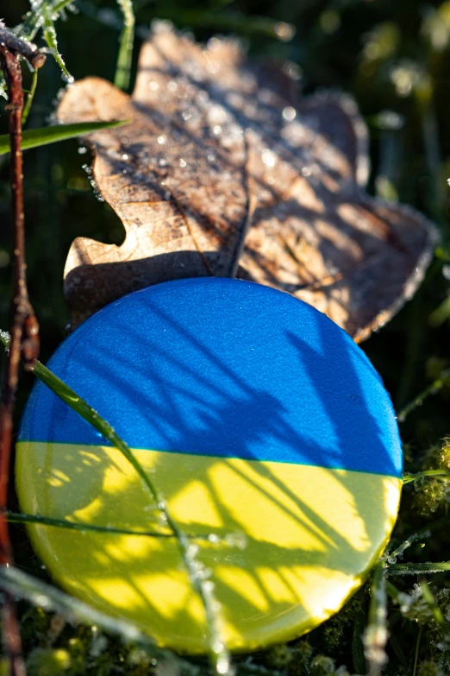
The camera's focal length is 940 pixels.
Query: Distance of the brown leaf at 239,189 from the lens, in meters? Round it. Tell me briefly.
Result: The camera is separated from the brown leaf at 239,189 by 0.16 meters.
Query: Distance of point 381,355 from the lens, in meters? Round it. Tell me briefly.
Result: The camera is separated from point 381,355 by 0.18 meters.
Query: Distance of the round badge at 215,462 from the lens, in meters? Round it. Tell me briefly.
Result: The camera is separated from the round badge at 215,462 by 0.13 meters.
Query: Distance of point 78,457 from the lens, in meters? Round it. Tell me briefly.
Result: The camera is separated from point 78,457 by 0.13 meters.
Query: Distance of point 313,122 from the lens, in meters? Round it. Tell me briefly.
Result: The camera is separated from point 313,122 by 0.18 meters.
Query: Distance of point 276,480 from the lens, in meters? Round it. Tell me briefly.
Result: The camera is separated from point 276,480 by 0.13 meters.
